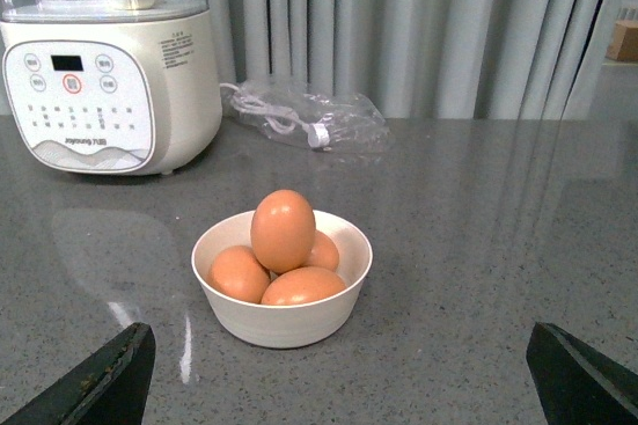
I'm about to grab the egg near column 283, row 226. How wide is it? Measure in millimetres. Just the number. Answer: 41
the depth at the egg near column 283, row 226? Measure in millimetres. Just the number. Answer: 286
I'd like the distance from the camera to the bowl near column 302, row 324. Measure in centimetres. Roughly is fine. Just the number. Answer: 28
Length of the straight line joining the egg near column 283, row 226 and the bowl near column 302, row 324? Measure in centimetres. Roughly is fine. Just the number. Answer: 6
